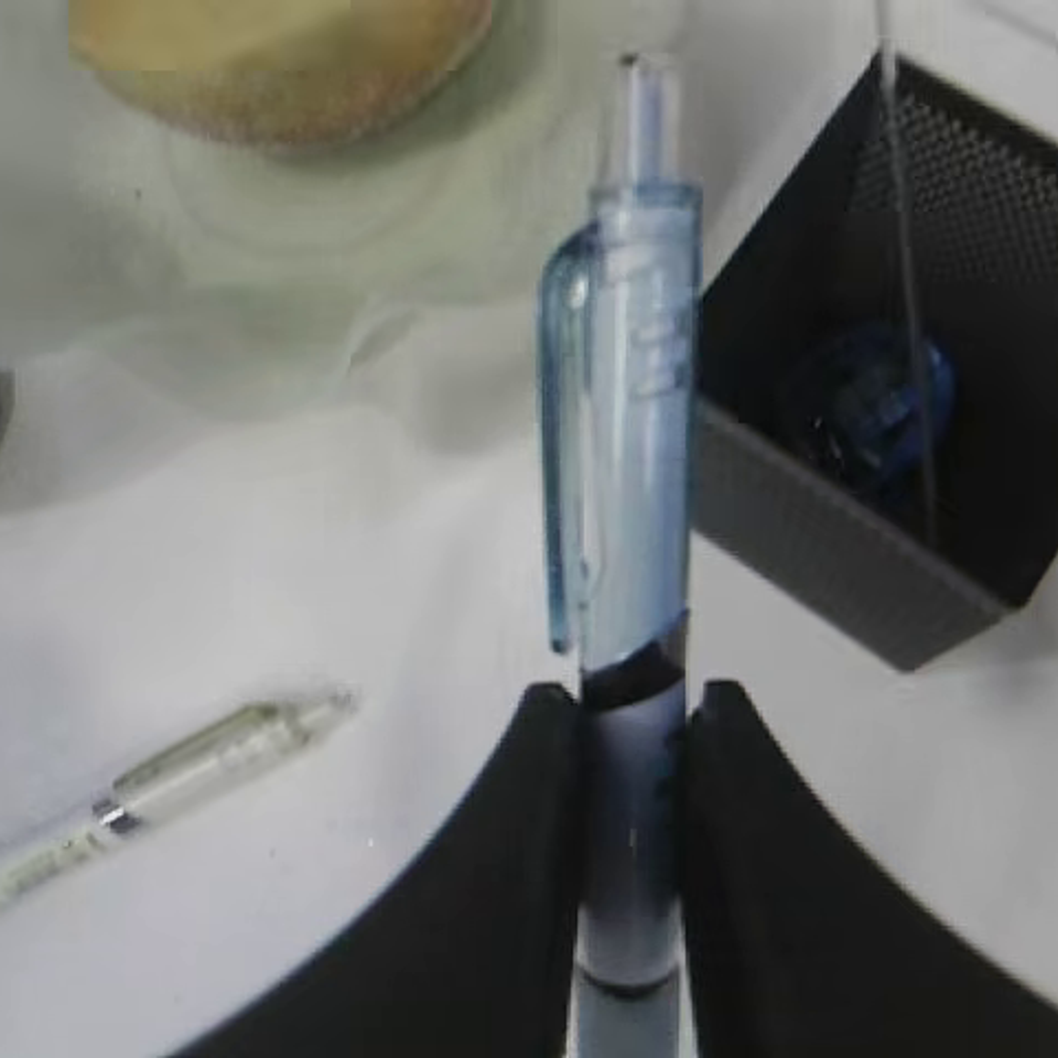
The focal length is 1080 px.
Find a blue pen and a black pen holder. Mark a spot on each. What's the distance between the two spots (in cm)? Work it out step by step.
Blue pen: at (627, 441), depth: about 10.4 cm
Black pen holder: at (810, 519), depth: about 20.0 cm
Gap across the image: about 3.4 cm
Depth gap = 20.0 - 10.4 = 9.6 cm
Straight-line distance = sqrt(gap across the image^2 + depth gap^2) = sqrt(3.4^2 + 9.6^2) = 10.2 cm
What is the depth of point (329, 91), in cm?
28.2
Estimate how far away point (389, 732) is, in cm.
27.9
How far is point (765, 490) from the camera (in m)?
0.203
